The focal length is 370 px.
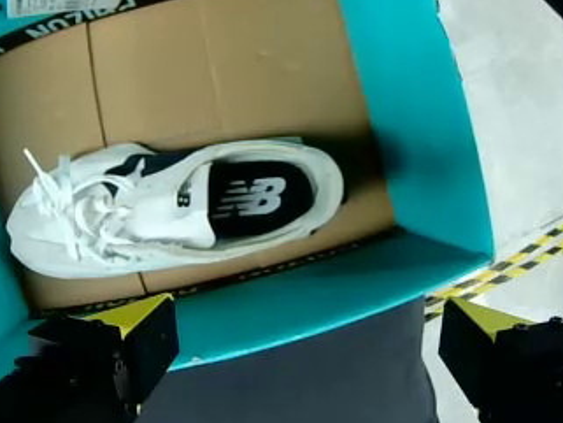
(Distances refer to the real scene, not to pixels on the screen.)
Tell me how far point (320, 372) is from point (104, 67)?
0.380 meters

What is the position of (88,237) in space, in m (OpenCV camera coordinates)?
(-0.142, 0.022, 0.247)

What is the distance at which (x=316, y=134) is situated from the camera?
344 millimetres

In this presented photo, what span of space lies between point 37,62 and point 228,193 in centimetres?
24.6

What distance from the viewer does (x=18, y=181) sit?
307 mm

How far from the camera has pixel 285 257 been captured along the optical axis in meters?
0.348

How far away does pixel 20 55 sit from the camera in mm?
291

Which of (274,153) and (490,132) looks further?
(490,132)

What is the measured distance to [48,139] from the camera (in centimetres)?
30.9

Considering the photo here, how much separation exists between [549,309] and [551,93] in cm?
99.8

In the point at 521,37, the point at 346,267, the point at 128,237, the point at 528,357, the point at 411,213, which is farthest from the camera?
the point at 521,37

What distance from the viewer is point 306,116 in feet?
1.119

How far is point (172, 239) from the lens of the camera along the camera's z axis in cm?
24.0

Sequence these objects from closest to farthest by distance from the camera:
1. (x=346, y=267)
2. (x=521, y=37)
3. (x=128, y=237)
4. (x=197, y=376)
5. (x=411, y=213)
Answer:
1. (x=128, y=237)
2. (x=346, y=267)
3. (x=411, y=213)
4. (x=197, y=376)
5. (x=521, y=37)

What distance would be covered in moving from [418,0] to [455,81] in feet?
0.205

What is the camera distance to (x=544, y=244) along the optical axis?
1.319m

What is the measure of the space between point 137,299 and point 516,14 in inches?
67.69

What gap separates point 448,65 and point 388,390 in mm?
358

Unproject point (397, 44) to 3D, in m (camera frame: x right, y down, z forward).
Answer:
(0.088, -0.126, 0.253)

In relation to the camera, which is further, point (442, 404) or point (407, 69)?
point (442, 404)

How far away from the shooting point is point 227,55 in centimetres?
32.6

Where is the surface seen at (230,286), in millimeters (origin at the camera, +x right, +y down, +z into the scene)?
(-45, 67, 323)

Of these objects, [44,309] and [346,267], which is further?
[44,309]
